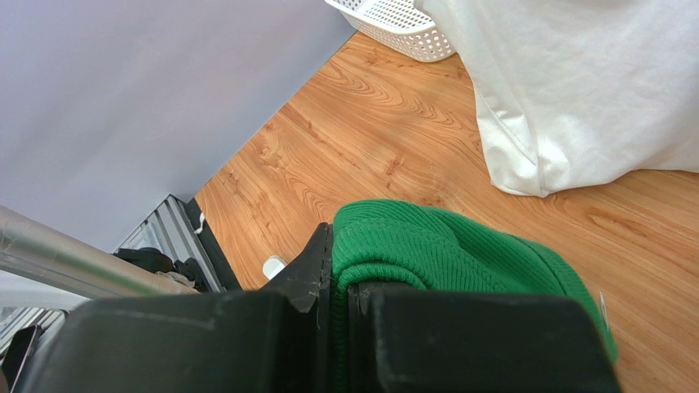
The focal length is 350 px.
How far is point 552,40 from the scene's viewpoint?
28.6cm

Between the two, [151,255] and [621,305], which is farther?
[151,255]

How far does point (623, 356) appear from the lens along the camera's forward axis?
28.7 cm

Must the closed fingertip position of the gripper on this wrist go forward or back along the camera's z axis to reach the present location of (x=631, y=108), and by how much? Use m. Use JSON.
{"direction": "forward", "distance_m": 0.125}

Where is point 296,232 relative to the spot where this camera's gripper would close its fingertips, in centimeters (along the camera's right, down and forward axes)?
(-7.3, 3.8, 38.1)

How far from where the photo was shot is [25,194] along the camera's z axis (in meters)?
0.611

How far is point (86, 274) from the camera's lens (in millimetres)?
158

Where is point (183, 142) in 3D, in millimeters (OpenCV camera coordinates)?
(-331, -109, 717)

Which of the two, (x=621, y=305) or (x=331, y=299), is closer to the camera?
(x=331, y=299)

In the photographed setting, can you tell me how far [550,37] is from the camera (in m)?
0.286

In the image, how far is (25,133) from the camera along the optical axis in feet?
1.878

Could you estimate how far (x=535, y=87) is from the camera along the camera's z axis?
1.057 feet

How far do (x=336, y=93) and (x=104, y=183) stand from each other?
1.570 feet

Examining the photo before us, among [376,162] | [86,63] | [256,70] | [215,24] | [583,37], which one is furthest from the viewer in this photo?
[256,70]

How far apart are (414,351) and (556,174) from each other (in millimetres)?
383

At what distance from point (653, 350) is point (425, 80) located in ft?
1.419

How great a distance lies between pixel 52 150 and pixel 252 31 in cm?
41.5

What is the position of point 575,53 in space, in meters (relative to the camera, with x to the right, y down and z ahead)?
(0.187, -0.115, 0.283)

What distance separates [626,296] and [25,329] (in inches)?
40.48

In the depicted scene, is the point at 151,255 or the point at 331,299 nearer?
the point at 331,299

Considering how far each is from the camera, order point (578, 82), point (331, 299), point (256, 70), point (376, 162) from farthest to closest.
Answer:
point (256, 70) → point (376, 162) → point (578, 82) → point (331, 299)

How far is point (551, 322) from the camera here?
3.2 cm

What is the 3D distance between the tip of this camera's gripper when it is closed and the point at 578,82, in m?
0.272

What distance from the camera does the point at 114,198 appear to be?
697mm

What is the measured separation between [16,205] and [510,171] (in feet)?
2.598

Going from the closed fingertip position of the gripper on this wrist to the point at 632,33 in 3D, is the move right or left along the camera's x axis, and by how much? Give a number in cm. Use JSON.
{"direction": "right", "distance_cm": 20.4}

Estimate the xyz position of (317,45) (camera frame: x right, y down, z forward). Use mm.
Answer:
(-61, -330, 775)
